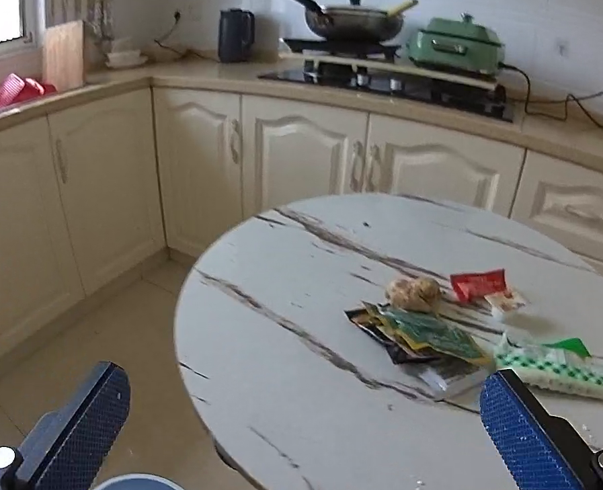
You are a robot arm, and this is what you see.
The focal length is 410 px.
From the viewpoint of this photo, point (341, 237) is 0.58 meters away.
Of point (71, 192) and point (240, 37), the camera is farther from point (240, 37).
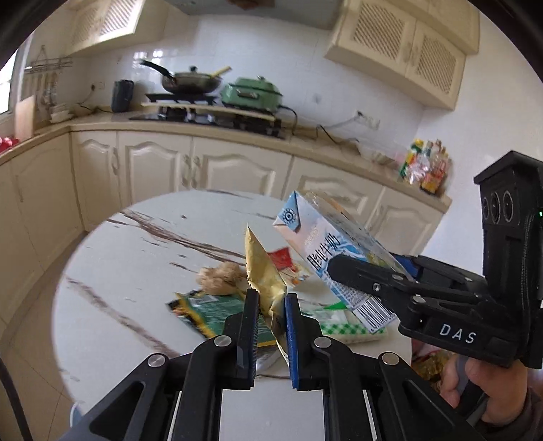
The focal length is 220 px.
From the viewpoint of this photo, point (321, 113) is 1.35 meters away.
Of point (173, 136) and point (166, 270), the camera is farther from point (173, 136).
